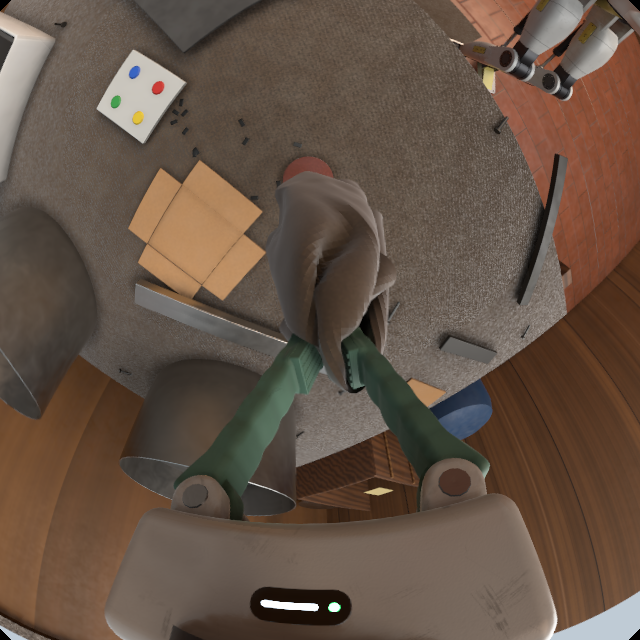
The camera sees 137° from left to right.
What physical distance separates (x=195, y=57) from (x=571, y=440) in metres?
2.532

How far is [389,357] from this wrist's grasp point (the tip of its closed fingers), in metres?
0.579

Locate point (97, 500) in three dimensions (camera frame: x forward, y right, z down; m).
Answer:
(0.992, -1.403, 1.138)

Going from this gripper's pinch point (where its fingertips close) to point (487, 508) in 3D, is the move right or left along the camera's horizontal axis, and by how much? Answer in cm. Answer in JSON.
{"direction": "right", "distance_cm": 3.1}

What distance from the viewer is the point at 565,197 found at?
1.064m

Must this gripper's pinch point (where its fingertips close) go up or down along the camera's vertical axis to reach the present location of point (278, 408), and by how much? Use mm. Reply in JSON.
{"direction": "down", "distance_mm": 30}

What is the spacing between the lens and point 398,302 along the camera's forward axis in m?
0.599

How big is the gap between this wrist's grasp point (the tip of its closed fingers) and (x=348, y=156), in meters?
0.381

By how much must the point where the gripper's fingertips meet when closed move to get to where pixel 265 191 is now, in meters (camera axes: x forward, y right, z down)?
(0.268, -0.105, -0.247)

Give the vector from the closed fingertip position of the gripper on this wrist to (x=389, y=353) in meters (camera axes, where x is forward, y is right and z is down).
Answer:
(0.531, 0.183, 0.079)

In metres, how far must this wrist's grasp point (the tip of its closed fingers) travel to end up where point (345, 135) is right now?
0.392

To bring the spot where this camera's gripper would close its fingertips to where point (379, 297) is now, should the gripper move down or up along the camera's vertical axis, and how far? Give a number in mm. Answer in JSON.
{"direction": "up", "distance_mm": 27}

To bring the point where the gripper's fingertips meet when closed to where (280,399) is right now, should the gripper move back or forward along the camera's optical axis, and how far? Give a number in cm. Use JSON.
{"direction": "back", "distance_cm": 5.2}

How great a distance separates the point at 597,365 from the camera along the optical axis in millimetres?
1231

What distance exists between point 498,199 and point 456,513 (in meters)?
0.611

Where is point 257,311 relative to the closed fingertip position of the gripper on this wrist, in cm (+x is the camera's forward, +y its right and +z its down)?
(43.4, -15.0, -3.2)

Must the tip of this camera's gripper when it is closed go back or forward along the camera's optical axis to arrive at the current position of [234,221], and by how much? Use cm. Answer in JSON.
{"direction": "forward", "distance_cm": 29.4}

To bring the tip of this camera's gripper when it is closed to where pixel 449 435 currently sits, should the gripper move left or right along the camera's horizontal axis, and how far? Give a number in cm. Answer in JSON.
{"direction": "right", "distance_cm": 3.7}

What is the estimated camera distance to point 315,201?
6.66 inches

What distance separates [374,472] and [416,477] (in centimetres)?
55.4
